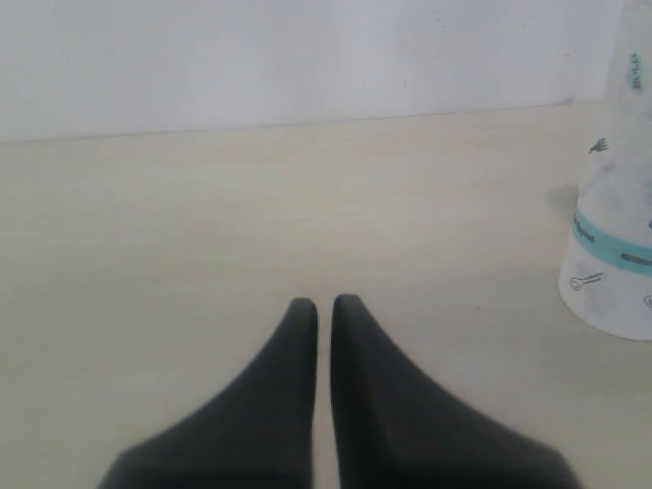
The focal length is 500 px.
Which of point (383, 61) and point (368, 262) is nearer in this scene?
point (368, 262)

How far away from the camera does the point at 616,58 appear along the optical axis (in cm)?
27.4

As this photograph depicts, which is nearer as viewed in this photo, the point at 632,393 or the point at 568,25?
the point at 632,393

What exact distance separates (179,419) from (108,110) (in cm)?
48.6

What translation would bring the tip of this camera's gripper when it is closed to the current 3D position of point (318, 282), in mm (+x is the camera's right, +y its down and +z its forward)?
(-6, 18, 292)

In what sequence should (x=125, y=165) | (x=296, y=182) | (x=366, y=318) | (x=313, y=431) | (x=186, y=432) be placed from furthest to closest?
(x=125, y=165)
(x=296, y=182)
(x=313, y=431)
(x=366, y=318)
(x=186, y=432)

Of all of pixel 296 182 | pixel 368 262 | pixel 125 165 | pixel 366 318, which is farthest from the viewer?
pixel 125 165

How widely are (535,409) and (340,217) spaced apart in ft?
0.808

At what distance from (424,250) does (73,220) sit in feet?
1.155

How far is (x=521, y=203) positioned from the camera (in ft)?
1.623

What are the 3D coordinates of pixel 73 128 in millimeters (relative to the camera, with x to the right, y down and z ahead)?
(-336, -125, 679)

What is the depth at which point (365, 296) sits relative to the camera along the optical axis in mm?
395

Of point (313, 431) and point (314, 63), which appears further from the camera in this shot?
point (314, 63)

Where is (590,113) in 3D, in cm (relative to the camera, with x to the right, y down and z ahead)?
(35.0, -14.2, 66.5)

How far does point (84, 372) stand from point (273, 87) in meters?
0.433

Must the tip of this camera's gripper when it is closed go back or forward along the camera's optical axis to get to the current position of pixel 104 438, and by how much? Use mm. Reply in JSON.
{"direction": "forward", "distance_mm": 185}

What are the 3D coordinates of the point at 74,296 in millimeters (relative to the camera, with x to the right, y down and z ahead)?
(-204, 61, 414)

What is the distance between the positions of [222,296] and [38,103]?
1.441ft

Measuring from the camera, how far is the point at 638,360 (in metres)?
0.330

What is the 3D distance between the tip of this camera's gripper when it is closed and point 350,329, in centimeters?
2.5

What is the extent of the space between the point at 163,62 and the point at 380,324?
45.6 centimetres

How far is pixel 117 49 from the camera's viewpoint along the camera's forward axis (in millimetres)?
625

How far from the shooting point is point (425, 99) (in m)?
0.685

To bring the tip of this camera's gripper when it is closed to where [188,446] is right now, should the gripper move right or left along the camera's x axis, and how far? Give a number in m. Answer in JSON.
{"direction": "left", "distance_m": 0.017}

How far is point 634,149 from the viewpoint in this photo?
27.8 centimetres

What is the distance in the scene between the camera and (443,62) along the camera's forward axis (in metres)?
0.659

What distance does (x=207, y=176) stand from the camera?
0.580 m
